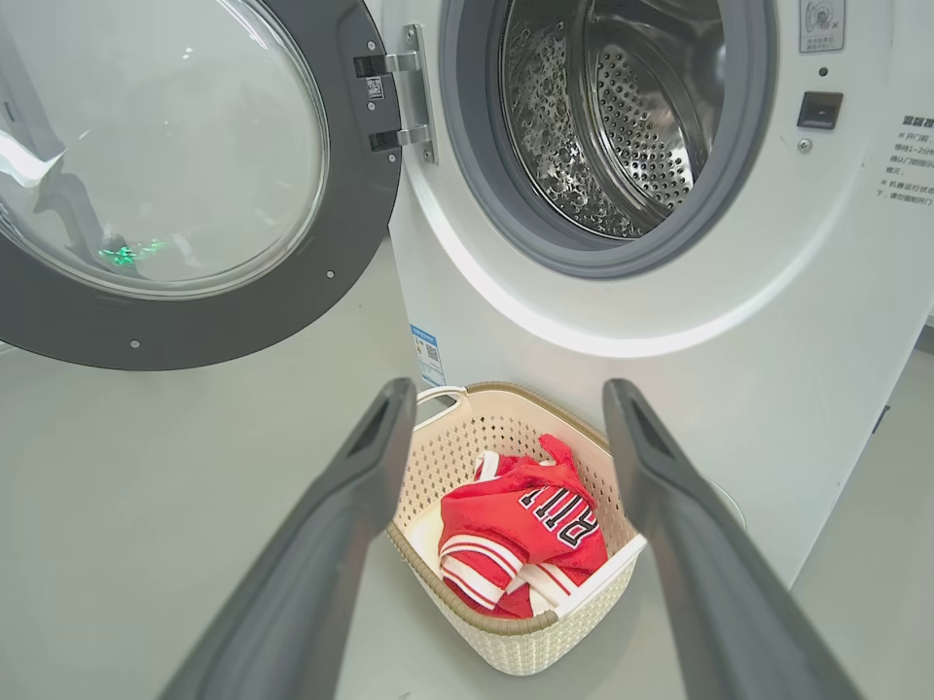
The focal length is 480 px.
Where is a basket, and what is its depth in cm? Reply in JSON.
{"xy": [497, 419], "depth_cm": 61.9}
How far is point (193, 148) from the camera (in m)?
0.423
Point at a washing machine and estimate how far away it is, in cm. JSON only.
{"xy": [225, 176], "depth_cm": 44.6}
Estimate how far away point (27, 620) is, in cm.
55.5
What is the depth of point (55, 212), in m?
0.381
